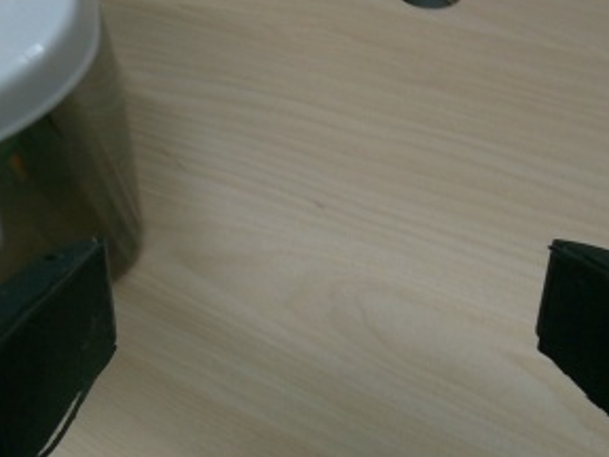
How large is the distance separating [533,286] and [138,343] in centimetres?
18.6

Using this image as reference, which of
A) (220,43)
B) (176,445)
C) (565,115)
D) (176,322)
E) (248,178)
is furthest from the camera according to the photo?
(220,43)

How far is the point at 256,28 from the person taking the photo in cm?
32.7

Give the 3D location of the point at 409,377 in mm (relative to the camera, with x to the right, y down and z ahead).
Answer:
(45, 64, 199)

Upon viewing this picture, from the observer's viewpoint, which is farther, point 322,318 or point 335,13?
point 335,13

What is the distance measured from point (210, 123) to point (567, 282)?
23.3 centimetres

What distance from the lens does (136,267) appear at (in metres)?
0.226

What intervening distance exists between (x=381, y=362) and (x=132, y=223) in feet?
0.461

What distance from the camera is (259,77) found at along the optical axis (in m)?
0.300

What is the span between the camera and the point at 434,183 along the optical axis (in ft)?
0.832

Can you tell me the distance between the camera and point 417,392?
7.72 inches

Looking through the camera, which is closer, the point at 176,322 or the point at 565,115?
the point at 176,322

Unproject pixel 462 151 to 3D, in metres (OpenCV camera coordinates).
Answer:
(0.089, -0.044, 0.265)

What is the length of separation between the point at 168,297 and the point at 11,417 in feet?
0.533

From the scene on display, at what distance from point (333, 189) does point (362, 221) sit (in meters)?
0.025

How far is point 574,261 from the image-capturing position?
0.081 metres

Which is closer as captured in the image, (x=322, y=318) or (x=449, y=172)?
(x=322, y=318)

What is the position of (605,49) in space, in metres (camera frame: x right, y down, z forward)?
(0.199, -0.118, 0.310)

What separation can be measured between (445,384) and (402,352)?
0.070 feet

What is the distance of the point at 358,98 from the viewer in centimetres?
28.8

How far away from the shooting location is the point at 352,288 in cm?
22.1

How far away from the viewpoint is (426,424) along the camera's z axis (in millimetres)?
189

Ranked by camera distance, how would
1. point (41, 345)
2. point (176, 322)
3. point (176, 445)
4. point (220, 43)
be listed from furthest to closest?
point (220, 43) → point (176, 322) → point (176, 445) → point (41, 345)
